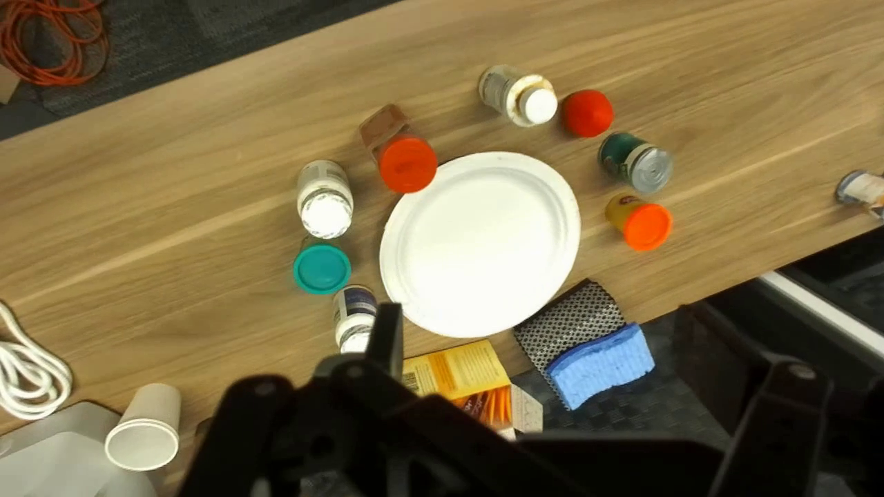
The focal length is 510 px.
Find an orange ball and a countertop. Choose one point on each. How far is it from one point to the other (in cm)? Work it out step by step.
Orange ball: at (588, 113), depth ≈ 46.5 cm
Countertop: at (172, 172), depth ≈ 44.3 cm
Offset in the image plane ≈ 37.5 cm
Depth offset = 46.5 - 44.3 = 2.2 cm
Straight-line distance = √(offset in the image plane² + depth offset²) = √(37.5² + 2.2²) = 37.6 cm
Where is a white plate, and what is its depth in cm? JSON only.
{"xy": [484, 248], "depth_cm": 55.0}
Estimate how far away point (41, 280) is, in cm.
46.0
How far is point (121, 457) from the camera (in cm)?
48.8
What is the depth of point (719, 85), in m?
0.53
